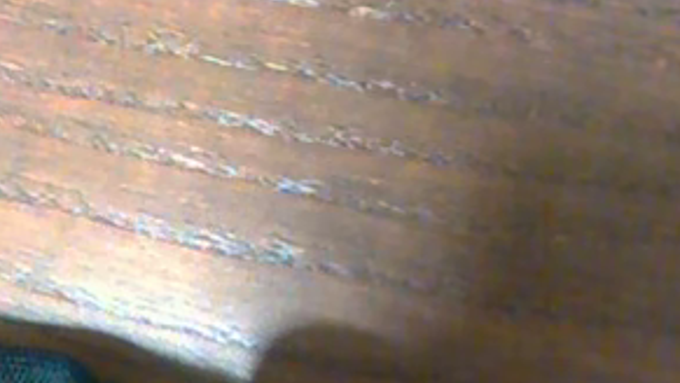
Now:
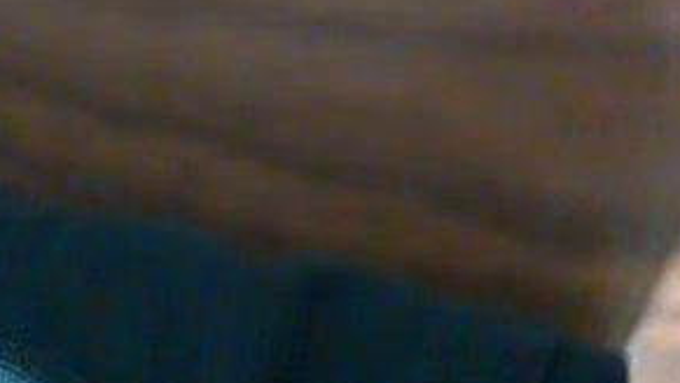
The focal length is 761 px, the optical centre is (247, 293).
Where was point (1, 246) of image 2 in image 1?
out of view
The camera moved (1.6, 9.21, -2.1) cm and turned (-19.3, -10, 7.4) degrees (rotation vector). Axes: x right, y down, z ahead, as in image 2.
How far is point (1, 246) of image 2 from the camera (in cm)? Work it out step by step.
Match in image 1: out of view, so can't triangulate
Depth by eye ≈ 18.6 cm
